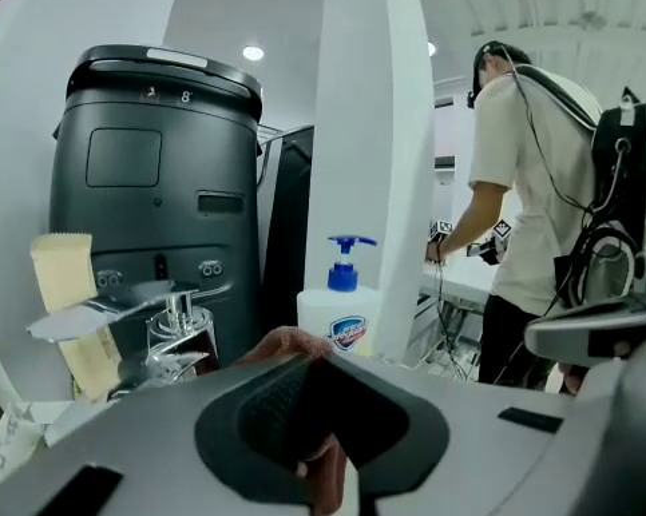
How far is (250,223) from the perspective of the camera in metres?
0.535

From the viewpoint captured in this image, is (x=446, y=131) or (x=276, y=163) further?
(x=446, y=131)

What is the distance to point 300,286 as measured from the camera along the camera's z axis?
780 millimetres

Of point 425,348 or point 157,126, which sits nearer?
point 157,126

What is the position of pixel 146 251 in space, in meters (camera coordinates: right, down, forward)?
(-0.374, -0.010, 0.345)

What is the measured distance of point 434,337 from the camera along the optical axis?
1284 millimetres

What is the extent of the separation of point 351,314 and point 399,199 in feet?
0.838

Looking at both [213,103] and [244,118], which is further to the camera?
[244,118]

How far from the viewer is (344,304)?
19.0 cm

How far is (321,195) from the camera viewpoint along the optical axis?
476 millimetres

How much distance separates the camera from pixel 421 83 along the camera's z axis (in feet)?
1.145

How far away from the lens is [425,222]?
45.6 cm

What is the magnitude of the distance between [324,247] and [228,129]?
0.386 metres

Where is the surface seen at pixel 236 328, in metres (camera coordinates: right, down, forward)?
(-0.246, 0.202, 0.532)

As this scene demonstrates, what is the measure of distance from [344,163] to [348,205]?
9.3cm

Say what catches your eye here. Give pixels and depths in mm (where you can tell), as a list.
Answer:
- drooping towel (325, 484)
- dark grey bin (157, 173): 330 mm

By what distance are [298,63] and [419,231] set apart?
574.7cm

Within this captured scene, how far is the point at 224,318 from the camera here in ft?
1.638
